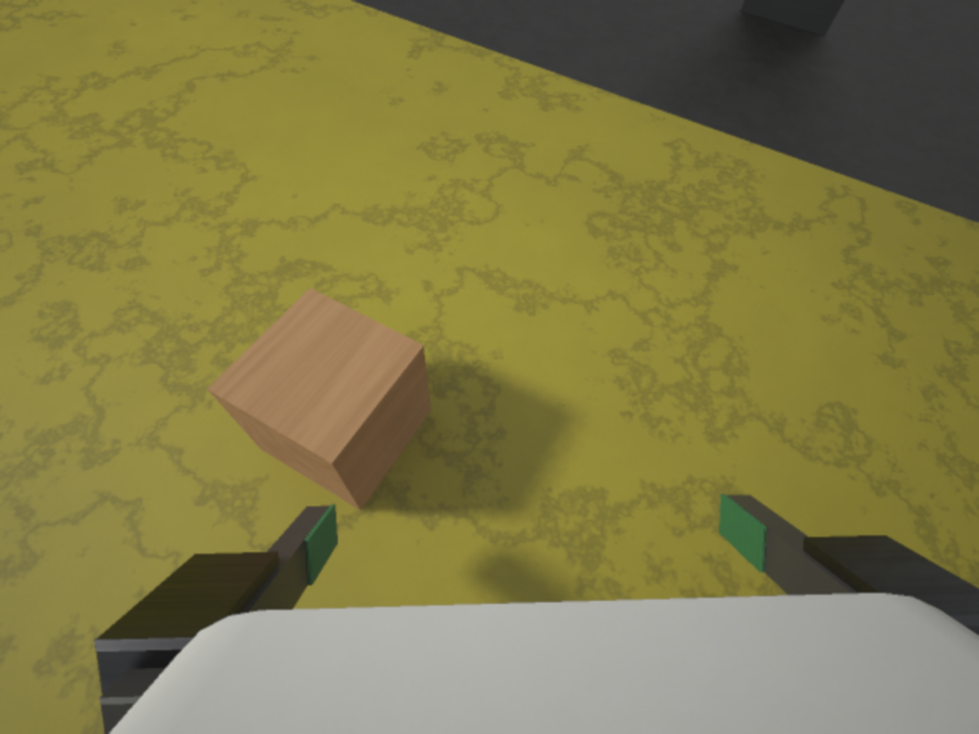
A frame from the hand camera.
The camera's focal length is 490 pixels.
<question>Current distance from fingertips to the block at (x=329, y=395)?</question>
<answer>0.062 meters</answer>
<question>sideways offset point (x=42, y=31) vs gripper</question>
<answer>0.285 meters left</answer>
<question>the move, not forward, that aims the claw at point (x=28, y=329)?</question>
<answer>0.186 meters left and 0.044 meters up</answer>
<question>distance from fingertips to point (x=68, y=196)?</question>
<answer>0.259 meters</answer>
<question>Along the approach vector, what's the offset from the TCP to point (x=28, y=329)?</question>
<answer>0.073 meters</answer>
<question>Point (x=42, y=31): how far above or below the gripper axis, as the wrist camera sees it?</question>
<answer>0.221 meters up</answer>
